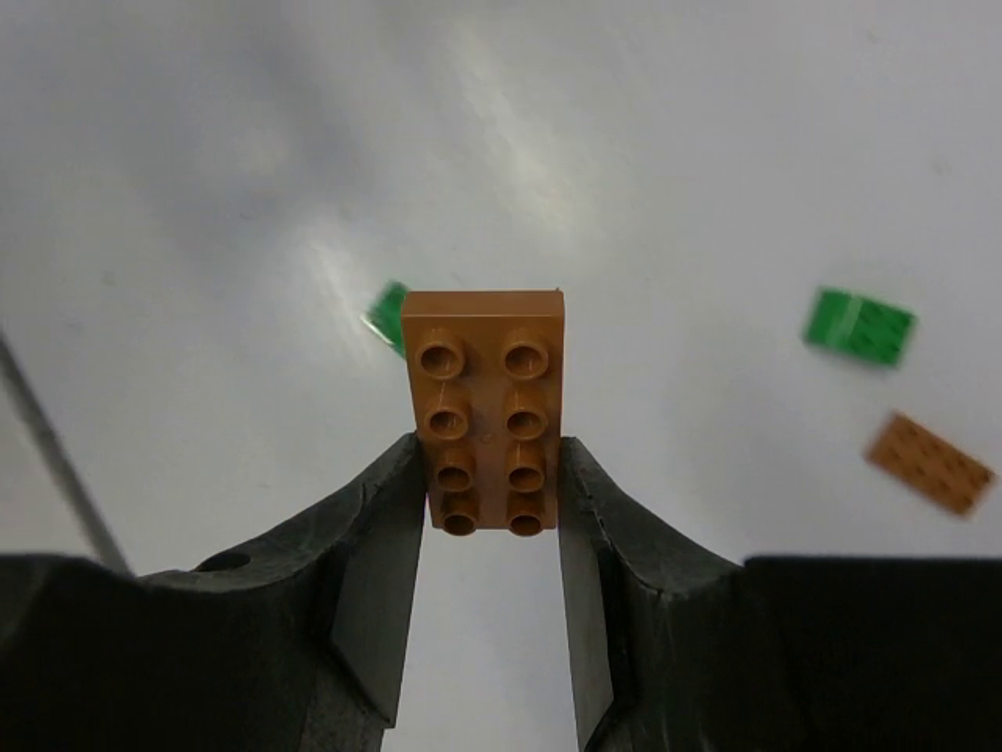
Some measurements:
The true width of the green lego at pixel [861, 328] is 3.2 centimeters.
Of the brown lego at pixel [486, 351] and the green lego at pixel [861, 328], the camera is farther from the green lego.
